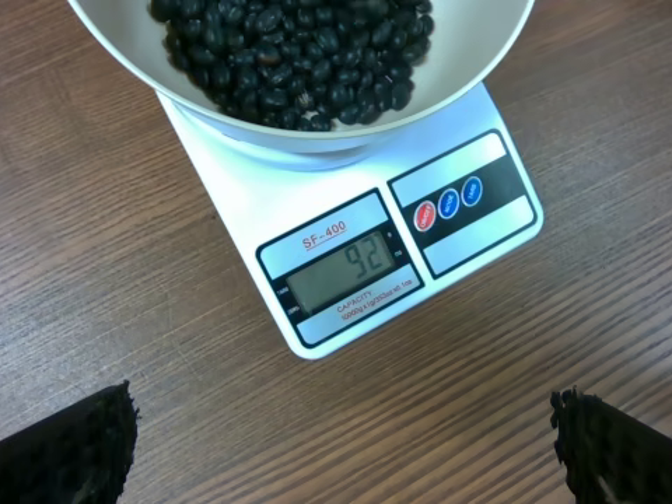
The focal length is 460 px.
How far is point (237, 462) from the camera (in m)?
0.23
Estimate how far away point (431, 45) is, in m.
0.21
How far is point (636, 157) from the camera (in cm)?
27.6
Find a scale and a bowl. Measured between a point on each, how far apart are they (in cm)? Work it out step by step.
Scale: at (360, 235), depth ≈ 22.5 cm
Bowl: at (478, 23), depth ≈ 18.2 cm
Offset across the image ≈ 9.7 cm
Depth offset = 22.5 - 18.2 = 4.3 cm
Straight-line distance = √(offset across the image² + depth offset²) = √(9.7² + 4.3²) = 10.6 cm
